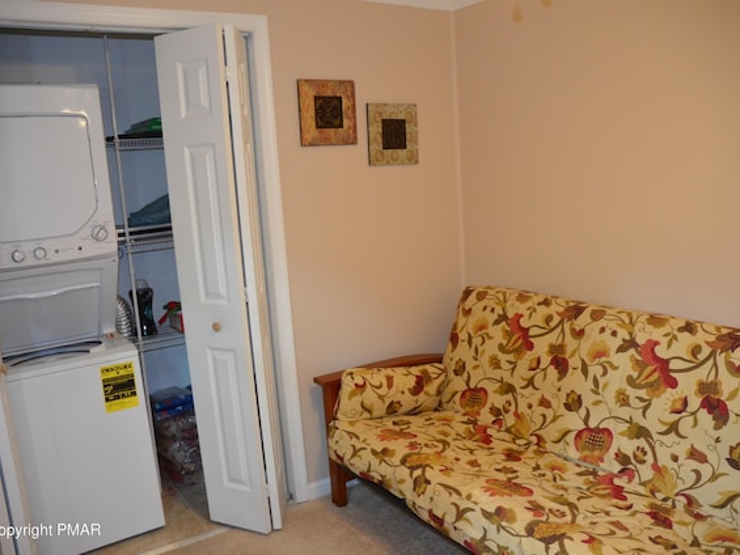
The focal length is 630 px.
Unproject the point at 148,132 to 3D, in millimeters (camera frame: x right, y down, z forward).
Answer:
(-1037, -677, 2939)

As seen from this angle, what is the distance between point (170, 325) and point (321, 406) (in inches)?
36.0

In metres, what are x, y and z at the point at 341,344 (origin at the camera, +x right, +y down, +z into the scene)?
(-0.14, 0.32, 2.98)

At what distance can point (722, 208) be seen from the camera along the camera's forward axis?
2135mm

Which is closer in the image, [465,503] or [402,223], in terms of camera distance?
[465,503]

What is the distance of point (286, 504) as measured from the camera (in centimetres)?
287

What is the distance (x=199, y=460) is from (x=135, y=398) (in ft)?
2.48

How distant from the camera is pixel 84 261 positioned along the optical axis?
103 inches

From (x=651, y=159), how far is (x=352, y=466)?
162 centimetres

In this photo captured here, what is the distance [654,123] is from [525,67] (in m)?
0.68

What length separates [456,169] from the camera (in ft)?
10.6

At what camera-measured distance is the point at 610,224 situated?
251cm

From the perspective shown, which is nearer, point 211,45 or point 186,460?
point 211,45

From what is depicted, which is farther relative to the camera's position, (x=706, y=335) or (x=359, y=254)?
(x=359, y=254)

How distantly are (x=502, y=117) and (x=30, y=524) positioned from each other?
8.34ft

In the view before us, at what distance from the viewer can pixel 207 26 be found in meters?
2.31

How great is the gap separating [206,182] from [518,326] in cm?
139

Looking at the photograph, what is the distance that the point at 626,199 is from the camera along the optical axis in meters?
2.44

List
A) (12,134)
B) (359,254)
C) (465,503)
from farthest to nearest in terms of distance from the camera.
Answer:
(359,254), (12,134), (465,503)

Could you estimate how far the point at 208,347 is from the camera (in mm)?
2601

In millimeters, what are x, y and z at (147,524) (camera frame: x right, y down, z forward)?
(-964, 1069, 2716)

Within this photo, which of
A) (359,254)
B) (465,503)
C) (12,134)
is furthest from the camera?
(359,254)

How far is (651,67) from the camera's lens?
228 cm
